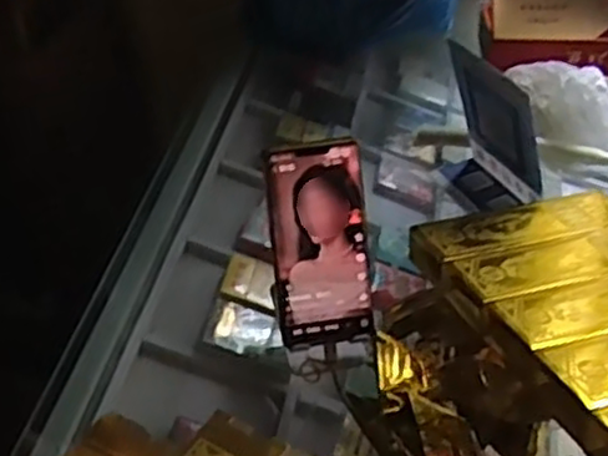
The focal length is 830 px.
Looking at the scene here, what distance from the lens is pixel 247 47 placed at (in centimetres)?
105.6

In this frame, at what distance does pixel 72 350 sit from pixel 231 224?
0.237 m

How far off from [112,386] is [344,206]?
0.255m

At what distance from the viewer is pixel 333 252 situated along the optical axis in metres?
0.642

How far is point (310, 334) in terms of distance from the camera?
0.651 metres

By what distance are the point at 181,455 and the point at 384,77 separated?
709 millimetres

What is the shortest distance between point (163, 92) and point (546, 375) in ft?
2.804

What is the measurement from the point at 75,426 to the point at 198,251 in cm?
22.9

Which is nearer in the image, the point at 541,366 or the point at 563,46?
the point at 541,366

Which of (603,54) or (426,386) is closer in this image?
(426,386)

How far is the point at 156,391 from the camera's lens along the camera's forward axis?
707 millimetres

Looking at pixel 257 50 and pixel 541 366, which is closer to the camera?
pixel 541 366

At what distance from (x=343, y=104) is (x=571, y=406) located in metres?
0.591

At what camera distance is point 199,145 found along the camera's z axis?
0.933 metres

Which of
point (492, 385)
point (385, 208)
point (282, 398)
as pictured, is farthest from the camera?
point (385, 208)

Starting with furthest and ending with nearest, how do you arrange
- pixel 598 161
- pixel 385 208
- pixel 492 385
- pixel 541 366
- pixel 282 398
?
pixel 385 208
pixel 598 161
pixel 282 398
pixel 492 385
pixel 541 366

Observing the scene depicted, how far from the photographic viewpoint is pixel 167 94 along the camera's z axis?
4.193 feet

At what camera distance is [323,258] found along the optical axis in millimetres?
642

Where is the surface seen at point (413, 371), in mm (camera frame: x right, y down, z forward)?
(83, 109, 634)

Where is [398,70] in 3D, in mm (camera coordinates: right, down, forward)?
(130, -218, 1157)

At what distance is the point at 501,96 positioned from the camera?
0.741m

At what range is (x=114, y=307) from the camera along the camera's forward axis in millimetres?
751

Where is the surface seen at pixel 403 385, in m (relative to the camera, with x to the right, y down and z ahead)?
(0.074, 0.118, 0.627)
